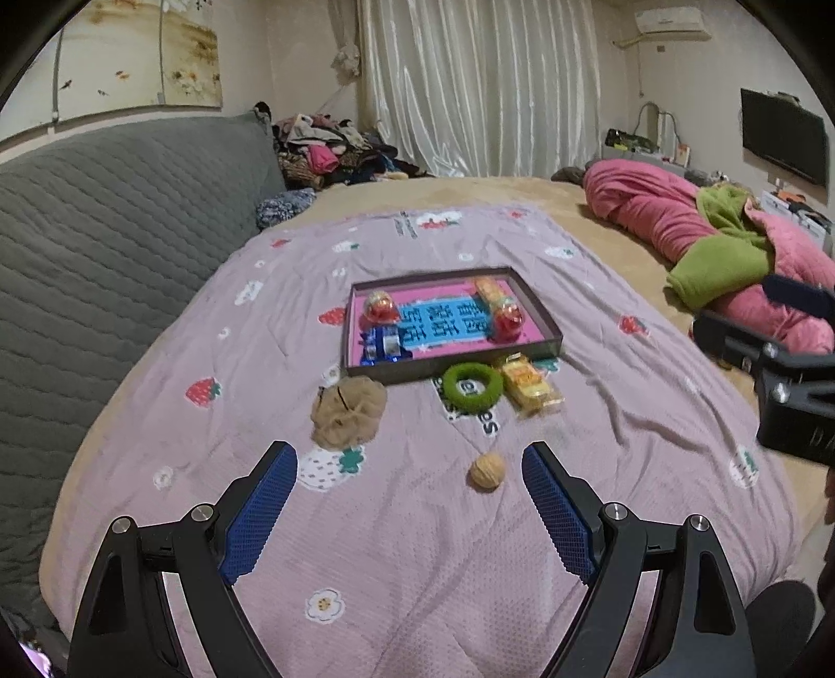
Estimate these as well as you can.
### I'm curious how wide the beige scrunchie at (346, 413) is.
7.9 cm, roughly.

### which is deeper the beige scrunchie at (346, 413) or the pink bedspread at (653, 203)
the pink bedspread

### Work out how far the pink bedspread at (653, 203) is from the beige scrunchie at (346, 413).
About 98.1 cm.

